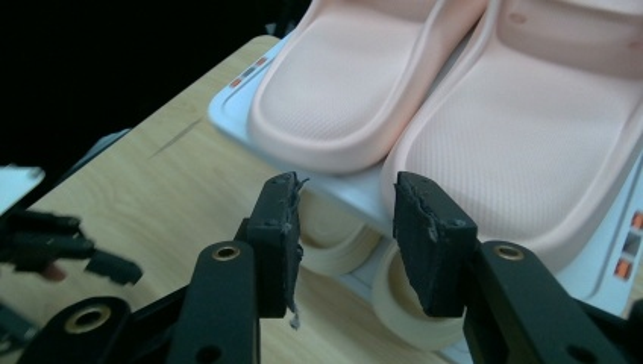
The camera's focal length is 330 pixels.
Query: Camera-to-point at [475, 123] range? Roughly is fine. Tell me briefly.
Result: That's 19 cm.
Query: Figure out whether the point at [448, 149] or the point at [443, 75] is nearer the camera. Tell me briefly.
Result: It looks like the point at [448, 149] is nearer.
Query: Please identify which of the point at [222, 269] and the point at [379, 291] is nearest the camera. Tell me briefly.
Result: The point at [222, 269] is closer.
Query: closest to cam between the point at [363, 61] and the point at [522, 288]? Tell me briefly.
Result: The point at [522, 288], by the look of it.
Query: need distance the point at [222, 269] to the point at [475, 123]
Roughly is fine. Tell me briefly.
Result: Estimated: 17 cm.
